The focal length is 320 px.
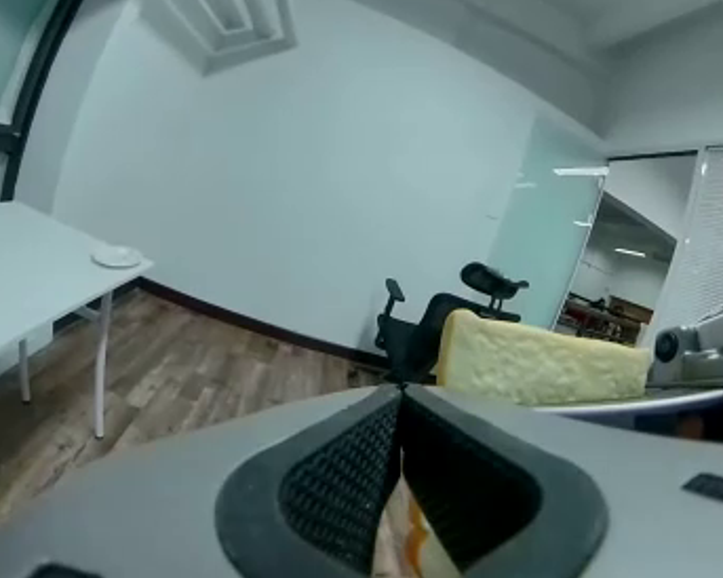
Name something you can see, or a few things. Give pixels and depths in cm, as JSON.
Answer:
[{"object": "bread", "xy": [546, 363], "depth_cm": 13.6}]

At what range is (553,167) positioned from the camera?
7.034 feet

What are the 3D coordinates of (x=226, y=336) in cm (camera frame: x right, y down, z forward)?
(-91.7, 34.0, 214.7)

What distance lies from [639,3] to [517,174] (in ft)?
5.796

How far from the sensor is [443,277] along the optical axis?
231.9cm

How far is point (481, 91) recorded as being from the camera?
1928 millimetres

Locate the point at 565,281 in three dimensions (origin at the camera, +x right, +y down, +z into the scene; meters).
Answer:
(1.757, -0.009, 2.444)

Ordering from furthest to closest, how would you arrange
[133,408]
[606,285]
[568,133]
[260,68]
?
[606,285] > [568,133] > [260,68] > [133,408]

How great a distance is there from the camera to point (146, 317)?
1886 millimetres

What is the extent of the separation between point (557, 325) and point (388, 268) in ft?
5.471

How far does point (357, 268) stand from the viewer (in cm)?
223.9

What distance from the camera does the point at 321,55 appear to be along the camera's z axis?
176.7cm

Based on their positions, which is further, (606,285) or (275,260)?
(606,285)

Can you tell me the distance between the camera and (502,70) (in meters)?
1.932

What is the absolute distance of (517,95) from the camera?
1.956 meters

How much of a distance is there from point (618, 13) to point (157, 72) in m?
3.366

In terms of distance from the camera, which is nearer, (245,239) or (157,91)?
(157,91)

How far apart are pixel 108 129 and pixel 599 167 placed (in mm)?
3443
